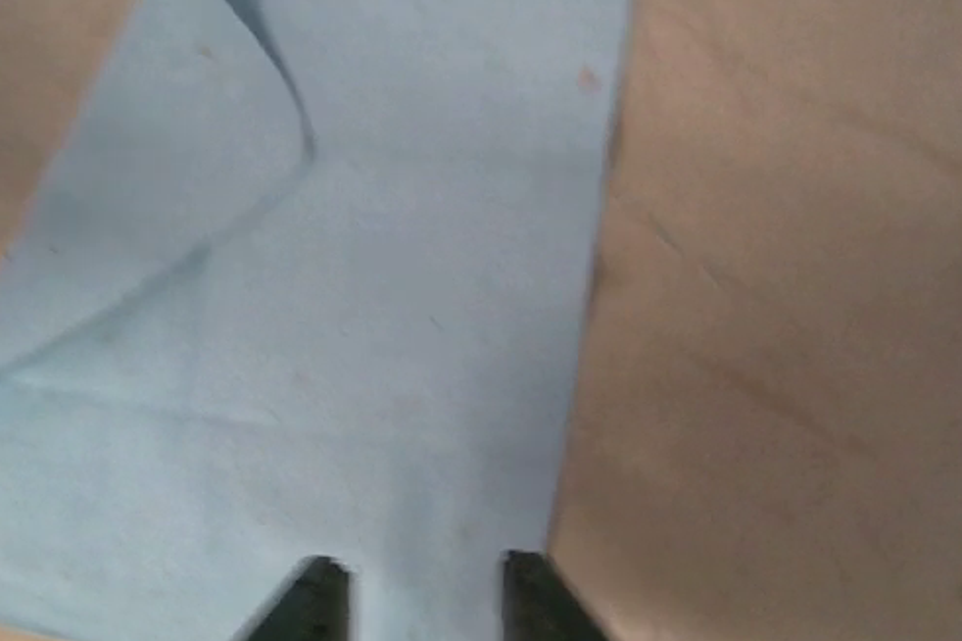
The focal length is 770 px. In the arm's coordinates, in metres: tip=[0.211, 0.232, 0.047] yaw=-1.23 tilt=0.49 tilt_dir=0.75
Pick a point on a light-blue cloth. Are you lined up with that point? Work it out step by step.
Light-blue cloth: at (275, 336)
Spot straight below the gripper: (473, 526)
Offset right in the image ~ -0.036 m
Offset up in the image ~ 0.032 m
Image right, in the arm's axes = (cos(yaw), sin(yaw)) = (cos(-1.23), sin(-1.23)) = (0.334, -0.942)
Image up, in the arm's axes = (-sin(yaw), cos(yaw)) = (0.942, 0.334)
Move = offset right * image right + offset up * image up = -0.036 * (0.334, -0.942) + 0.032 * (0.942, 0.334) = (0.018, 0.045) m
Goal = tip + move = (0.211, 0.232) + (0.018, 0.045) = (0.229, 0.277) m
Length of the move = sqrt(0.018**2 + 0.045**2) = 0.048 m
Lined up (within 0.02 m)? 0.048 >= 0.02, so no
